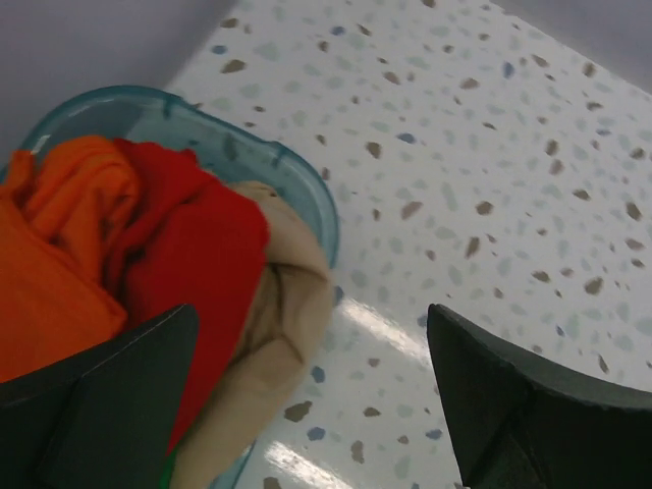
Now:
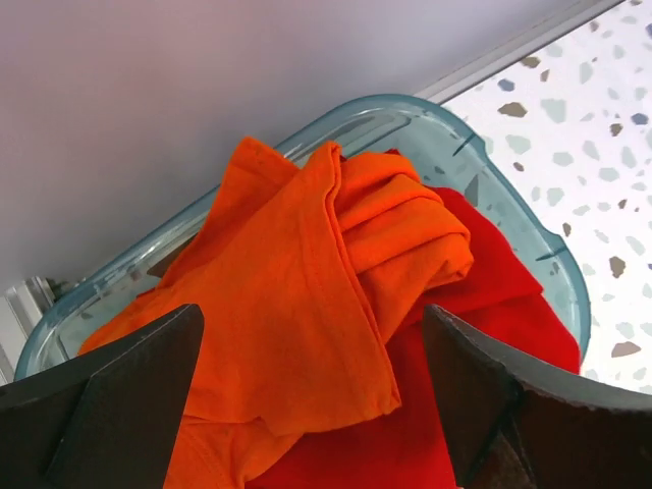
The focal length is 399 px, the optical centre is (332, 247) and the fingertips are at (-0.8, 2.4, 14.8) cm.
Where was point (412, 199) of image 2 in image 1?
[82, 159]
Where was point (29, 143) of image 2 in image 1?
out of view
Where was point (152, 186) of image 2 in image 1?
out of view
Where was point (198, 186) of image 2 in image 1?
out of view
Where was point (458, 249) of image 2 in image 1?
[108, 175]
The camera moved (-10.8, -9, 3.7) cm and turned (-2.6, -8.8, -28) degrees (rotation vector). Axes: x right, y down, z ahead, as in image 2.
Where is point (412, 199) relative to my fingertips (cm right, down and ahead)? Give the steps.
Same point in image 1: (82, 159)
Lens distortion: small
Without the rotation = (82, 159) rotated by (2.6, 8.8, 28) degrees = (224, 59)
Disparity in x = 224 − 412 = -188 px
Pixels from centre = 224 − 332 = -108 px
Depth = (focal length × move right − pixels from centre × move ahead) ÷ disparity = (399 × (-10.8) − (-108) × 3.7) ÷ (-188) = (-4309.2 − (-399.6)) ÷ (-188) = -3909.6 ÷ (-188) = 20.8 cm
Right of the camera = (x − centre x) × depth ÷ focal length = (412 − 332) × 20.8 ÷ 399 = 4.2 cm
Down from the camera = (y − centre y) × depth ÷ focal length = (199 − 247) × 20.8 ÷ 399 = -2.5 cm
From the fingertips = (right, down, depth) − fingertips = (4.2, -2.5, 20.8) − (-0.8, 2.4, 14.8) = (5.0, -4.9, 6.0) cm
Between the fingers? no
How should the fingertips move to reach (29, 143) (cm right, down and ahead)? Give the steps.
Same point in image 1: out of view, so can't triangulate
Depth by eye ≈ 18.4 cm
Right of the camera ≈ -14.2 cm
Down from the camera ≈ -4.9 cm
From the fingertips = (right, down, depth) − fingertips = (-14.2, -4.9, 18.4) − (-0.8, 2.4, 14.8) = (-13.4, -7.3, 3.6) cm
Between the fingers? no
